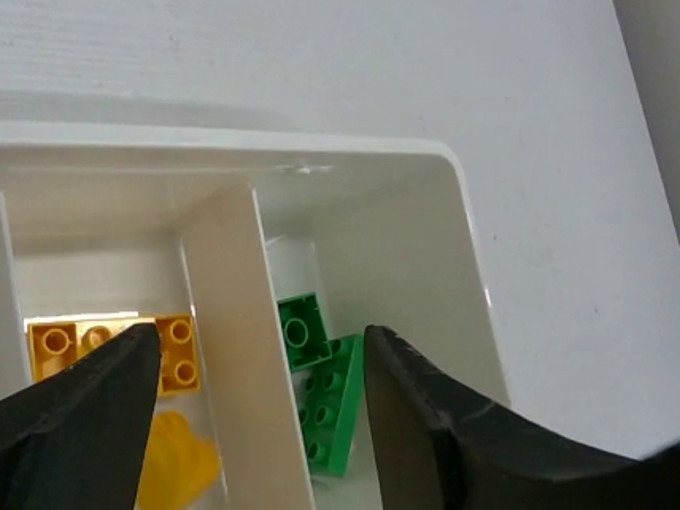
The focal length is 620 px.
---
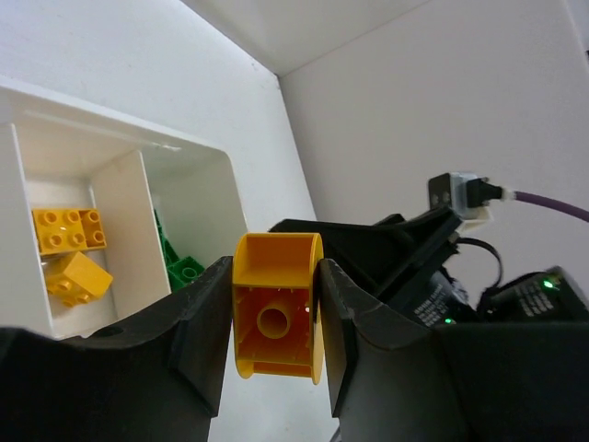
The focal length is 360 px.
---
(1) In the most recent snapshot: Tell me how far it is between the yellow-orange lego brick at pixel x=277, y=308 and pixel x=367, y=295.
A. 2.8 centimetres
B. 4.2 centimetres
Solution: B.
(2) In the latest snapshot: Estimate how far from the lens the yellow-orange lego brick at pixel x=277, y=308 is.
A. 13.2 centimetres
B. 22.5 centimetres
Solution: A.
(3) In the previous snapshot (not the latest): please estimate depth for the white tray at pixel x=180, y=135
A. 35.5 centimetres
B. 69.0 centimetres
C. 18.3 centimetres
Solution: C.
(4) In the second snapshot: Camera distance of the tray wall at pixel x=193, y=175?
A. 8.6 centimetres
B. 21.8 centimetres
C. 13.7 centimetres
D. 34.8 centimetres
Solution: D.
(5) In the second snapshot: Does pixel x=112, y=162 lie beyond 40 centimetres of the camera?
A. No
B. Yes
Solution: A.
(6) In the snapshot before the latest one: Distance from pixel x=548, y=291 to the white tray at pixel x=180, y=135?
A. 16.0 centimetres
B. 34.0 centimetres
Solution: B.
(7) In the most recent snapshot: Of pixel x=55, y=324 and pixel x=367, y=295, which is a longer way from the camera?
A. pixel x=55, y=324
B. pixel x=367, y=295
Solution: A.
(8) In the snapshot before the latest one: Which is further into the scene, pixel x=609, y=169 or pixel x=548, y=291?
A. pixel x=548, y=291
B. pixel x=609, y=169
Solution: B.
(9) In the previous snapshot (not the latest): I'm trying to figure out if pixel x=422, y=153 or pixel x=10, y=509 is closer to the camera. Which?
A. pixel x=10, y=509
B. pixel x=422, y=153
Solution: A.
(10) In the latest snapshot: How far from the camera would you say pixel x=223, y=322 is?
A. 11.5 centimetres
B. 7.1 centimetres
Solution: A.
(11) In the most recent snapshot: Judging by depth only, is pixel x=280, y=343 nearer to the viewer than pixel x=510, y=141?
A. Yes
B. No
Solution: A.
